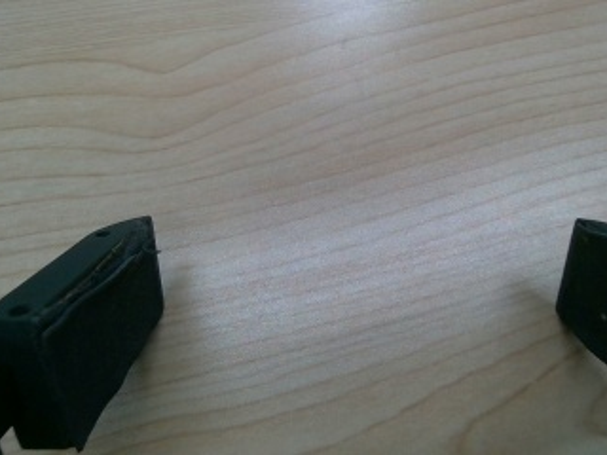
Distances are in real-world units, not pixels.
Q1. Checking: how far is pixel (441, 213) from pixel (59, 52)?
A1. approx. 126 mm

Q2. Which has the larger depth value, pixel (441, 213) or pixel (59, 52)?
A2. pixel (59, 52)

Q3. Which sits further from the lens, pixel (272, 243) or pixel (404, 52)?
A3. pixel (404, 52)

